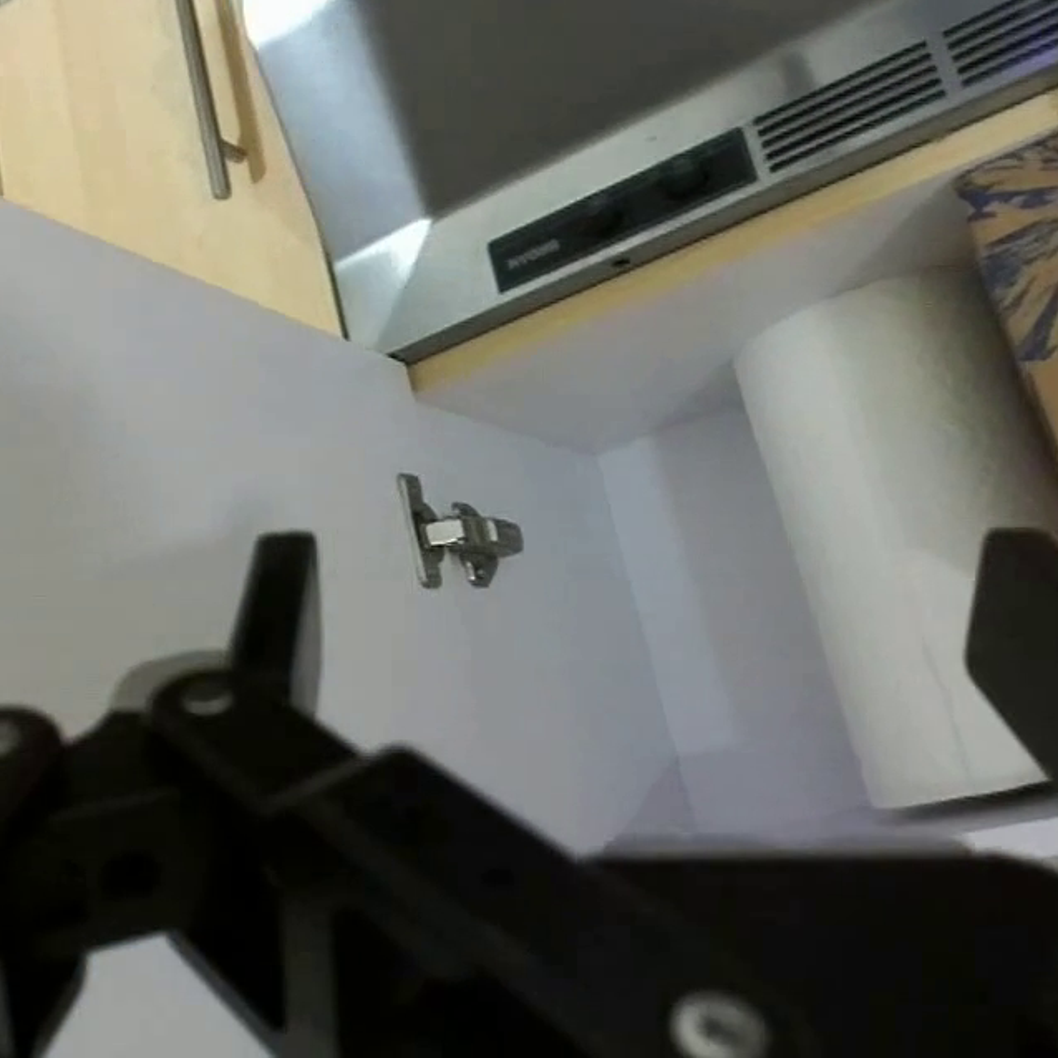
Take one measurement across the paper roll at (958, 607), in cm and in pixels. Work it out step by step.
Actual size ≈ 27.6 cm
Edge pixels: (858, 291), (1016, 787)
Size in pixels = √((1016 − 858)² + (787 − 291)²) = 521 px
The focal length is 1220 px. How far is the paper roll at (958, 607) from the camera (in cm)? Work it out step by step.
Distance from the camera = focal length × actual size / size in pixels = 1220 × 27.6 / 521 = 64.6 cm
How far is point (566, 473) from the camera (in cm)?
86.2
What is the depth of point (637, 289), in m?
0.624
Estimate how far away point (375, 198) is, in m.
0.651
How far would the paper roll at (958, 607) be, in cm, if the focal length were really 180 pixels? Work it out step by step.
Distance from the camera = focal length × actual size / size in pixels = 180 × 27.6 / 521 = 9.5 cm
